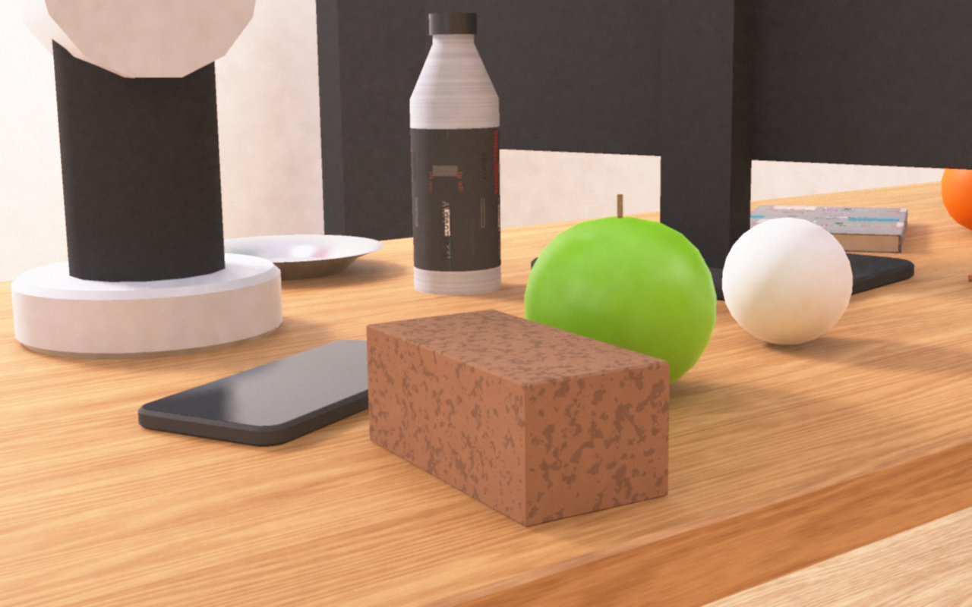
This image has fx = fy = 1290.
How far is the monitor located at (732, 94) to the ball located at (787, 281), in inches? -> 9.1 inches
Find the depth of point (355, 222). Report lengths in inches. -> 122.2 inches
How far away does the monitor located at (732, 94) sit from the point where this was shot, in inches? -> 32.2 inches
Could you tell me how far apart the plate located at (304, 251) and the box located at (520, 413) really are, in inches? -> 23.4 inches
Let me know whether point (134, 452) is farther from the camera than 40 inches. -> no
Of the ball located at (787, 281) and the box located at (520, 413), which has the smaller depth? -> the box
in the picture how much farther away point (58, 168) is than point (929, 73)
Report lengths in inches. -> 89.3 inches
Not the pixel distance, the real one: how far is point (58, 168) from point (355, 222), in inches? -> 27.7 inches
